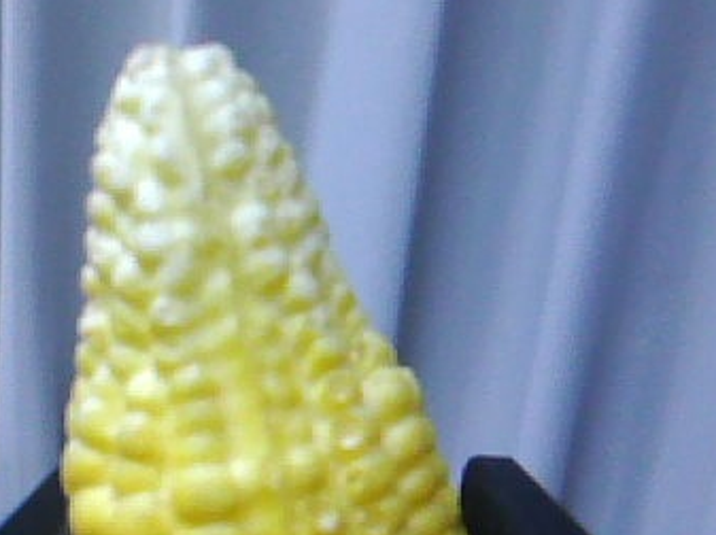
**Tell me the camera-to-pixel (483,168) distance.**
656 millimetres

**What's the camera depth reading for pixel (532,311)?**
664 millimetres

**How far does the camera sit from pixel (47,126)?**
731 millimetres

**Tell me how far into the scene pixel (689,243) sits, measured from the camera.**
631 millimetres

